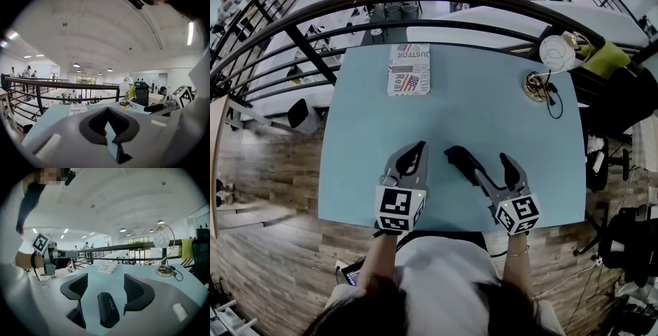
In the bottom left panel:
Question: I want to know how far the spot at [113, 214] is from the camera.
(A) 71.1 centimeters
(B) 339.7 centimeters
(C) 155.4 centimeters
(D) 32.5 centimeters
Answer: (B) 339.7 centimeters

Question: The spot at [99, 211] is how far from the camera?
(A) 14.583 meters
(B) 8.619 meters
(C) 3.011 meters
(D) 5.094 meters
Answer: (C) 3.011 meters

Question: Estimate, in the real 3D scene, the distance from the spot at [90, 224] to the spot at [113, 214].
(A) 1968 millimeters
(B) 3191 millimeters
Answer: (A) 1968 millimeters

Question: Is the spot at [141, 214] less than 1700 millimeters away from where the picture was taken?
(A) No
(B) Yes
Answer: (A) No

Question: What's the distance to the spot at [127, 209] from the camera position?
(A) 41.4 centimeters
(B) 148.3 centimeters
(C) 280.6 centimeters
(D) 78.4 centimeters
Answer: (C) 280.6 centimeters

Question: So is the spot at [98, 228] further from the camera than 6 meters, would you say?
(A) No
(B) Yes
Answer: (A) No

